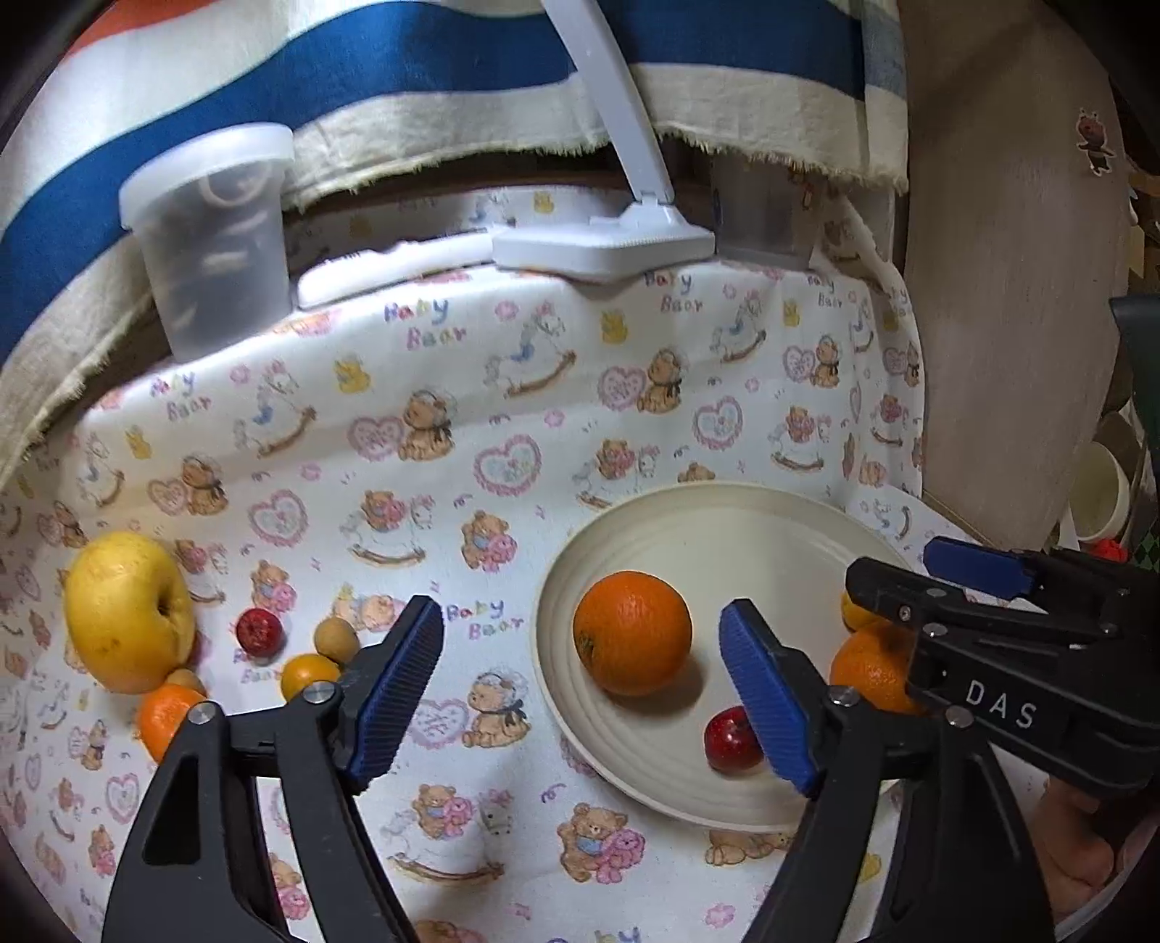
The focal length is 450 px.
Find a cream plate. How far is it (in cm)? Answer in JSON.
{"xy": [723, 542], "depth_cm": 24.0}
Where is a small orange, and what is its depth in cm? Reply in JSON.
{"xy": [630, 623], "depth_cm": 15.0}
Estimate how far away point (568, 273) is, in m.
0.20
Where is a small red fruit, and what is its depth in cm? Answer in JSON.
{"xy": [731, 741], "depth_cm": 13.2}
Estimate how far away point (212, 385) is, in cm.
15.3
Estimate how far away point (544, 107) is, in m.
0.22
